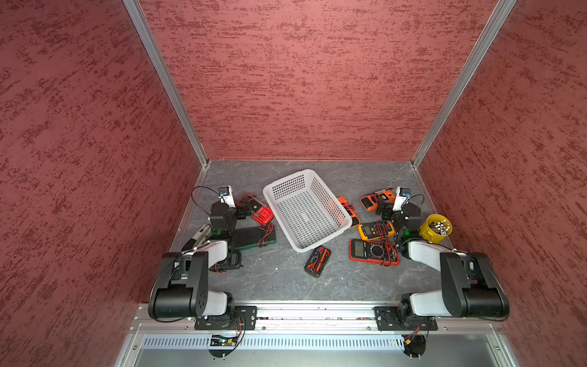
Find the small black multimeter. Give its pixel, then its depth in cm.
(235, 260), 84.4 cm
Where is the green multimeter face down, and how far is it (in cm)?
(245, 237), 91.5 cm
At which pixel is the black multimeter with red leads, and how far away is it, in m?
(314, 266), 0.822 m
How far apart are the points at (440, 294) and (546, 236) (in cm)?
37.8
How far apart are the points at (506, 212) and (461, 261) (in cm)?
42.1
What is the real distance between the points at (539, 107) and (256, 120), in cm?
99.5
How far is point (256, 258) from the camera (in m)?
0.889
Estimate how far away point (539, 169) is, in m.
0.625
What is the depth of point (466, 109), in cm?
90.1
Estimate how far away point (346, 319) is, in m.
0.764
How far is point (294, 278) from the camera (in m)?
0.845
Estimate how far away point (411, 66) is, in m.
0.869
